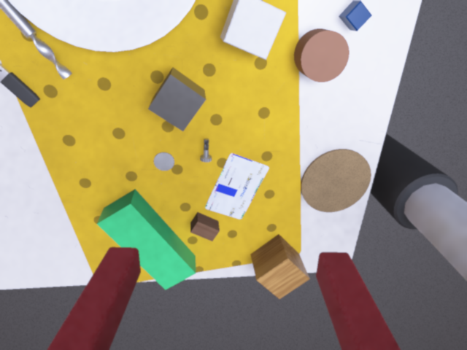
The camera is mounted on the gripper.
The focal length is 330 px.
For alignment with the cap at (321,55), is a rightward move of the end effector required? Return a boolean. -> true
What move in the gripper's own frame would carry the fingertips to the block at (177,99)? Roughly is fine. -> 2in to the left, then 1in up, then 9in forward
What left-right shift would put the TCP in line with the coin at (163,161)? Roughly is fine. -> 3in to the left
In the tool frame, what's the up-or-down component of the offset to the cube at (252,26) from the tool axis? Roughly is fine. -> 4in up
Alignment to the drill bit, two components please: lateral and vertical. Roughly is fine. -> 7in to the left, then 3in up
How much reach is still needed along the approach axis to get level with the block at (204,227)? Roughly is fine. -> 10in
